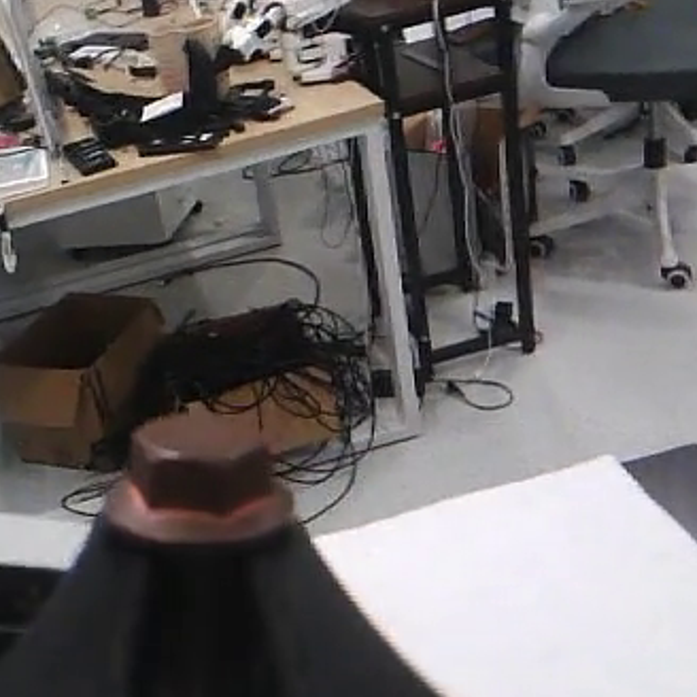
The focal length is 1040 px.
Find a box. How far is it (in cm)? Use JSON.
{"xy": [60, 383], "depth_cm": 222.4}
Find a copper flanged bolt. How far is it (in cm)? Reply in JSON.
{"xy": [198, 487], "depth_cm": 10.7}
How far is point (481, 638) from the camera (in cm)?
76.1
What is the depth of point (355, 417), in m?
2.179
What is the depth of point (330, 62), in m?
2.056
